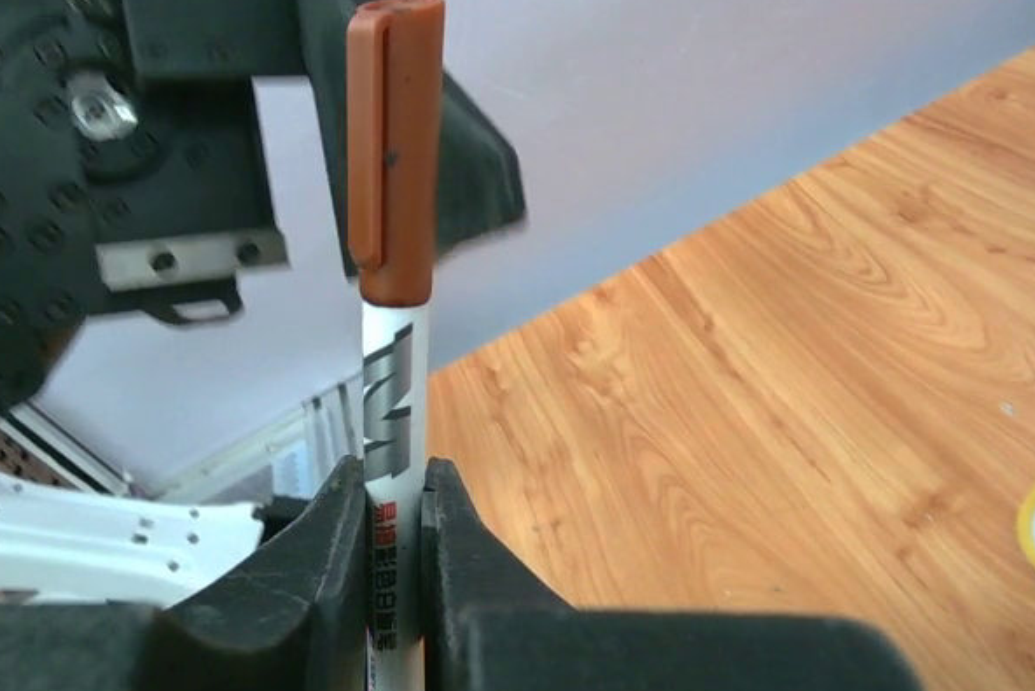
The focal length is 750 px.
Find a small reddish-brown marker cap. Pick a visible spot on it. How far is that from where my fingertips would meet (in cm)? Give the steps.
Where the fingertips would meet: at (401, 476), depth ≈ 14.9 cm
Small reddish-brown marker cap: at (394, 32), depth ≈ 9.6 cm
Ahead = object depth - fingertip depth = 9.6 - 14.9 = -5.3 cm
Right of the fingertips ≈ 0.1 cm
Down from the fingertips ≈ -6.4 cm
Distance = sqrt(ahead^2 + right^2 + down^2) = sqrt((-5.3)^2 + 0.1^2 + (-6.4)^2) = 8.3 cm
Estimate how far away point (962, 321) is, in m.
0.481
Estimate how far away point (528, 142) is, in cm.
63.1
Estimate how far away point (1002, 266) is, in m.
0.493
